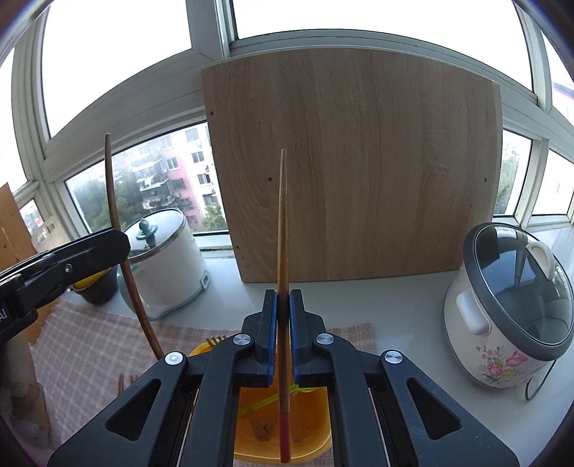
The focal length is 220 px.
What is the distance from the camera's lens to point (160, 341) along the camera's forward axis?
0.34 meters

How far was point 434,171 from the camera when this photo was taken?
0.955ft

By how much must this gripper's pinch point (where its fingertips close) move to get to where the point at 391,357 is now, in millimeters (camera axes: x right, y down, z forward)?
(38, 6, -64)

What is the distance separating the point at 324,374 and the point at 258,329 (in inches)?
1.35

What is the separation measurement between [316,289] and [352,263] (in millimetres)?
82

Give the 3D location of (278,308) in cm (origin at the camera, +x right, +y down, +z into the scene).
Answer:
(-0.2, 3.8, 11.6)

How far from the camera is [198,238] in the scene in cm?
56.1

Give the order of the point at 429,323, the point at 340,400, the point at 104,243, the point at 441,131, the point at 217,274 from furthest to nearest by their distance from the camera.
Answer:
the point at 217,274 → the point at 429,323 → the point at 441,131 → the point at 104,243 → the point at 340,400

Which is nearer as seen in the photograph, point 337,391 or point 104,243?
point 337,391

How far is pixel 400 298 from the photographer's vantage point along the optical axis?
1.171 feet

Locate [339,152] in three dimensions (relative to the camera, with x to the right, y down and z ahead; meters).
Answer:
(0.084, -0.128, 0.304)

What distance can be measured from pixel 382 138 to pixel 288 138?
0.14 meters

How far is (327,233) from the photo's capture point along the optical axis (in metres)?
0.37

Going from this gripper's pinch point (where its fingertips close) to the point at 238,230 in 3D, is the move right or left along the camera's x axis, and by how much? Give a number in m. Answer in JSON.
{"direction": "left", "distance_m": 0.081}

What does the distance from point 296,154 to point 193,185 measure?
11.49 inches

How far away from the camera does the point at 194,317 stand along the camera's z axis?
38.3cm

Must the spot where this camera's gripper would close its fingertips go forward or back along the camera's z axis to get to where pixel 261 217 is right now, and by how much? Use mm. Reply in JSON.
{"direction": "forward", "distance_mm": 241}

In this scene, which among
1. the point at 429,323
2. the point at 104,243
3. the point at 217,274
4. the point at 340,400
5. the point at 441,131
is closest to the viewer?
the point at 340,400

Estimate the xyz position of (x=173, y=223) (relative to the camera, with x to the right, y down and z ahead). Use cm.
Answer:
(-20.4, -2.9, 37.6)

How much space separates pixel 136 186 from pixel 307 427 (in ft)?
2.11

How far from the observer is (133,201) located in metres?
0.52

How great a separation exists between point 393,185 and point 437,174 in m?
0.09

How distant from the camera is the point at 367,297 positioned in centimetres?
37.4

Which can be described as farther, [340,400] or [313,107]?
[313,107]

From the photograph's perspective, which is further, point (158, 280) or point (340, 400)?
point (158, 280)

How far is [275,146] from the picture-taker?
310 millimetres

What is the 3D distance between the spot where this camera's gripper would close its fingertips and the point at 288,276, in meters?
0.30
